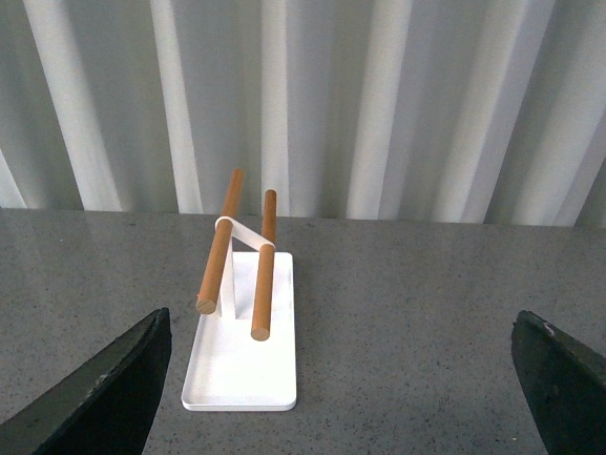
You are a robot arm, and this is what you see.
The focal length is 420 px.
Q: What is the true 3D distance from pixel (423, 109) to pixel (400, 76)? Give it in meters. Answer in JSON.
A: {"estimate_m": 0.077}
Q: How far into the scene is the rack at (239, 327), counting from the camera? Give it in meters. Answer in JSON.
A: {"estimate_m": 0.475}
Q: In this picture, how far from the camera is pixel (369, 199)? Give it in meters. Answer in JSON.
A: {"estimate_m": 0.696}
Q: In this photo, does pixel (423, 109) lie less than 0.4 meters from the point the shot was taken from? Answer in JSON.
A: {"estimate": false}
